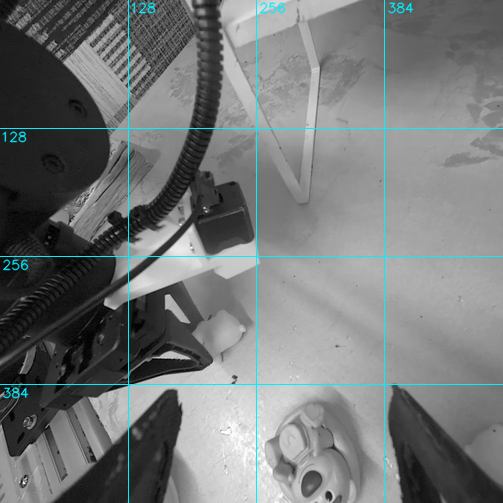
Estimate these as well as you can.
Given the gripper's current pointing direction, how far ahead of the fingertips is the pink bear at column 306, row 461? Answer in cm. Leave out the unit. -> 3.7
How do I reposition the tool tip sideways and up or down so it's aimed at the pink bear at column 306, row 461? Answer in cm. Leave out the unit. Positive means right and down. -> (+1.5, +9.8)
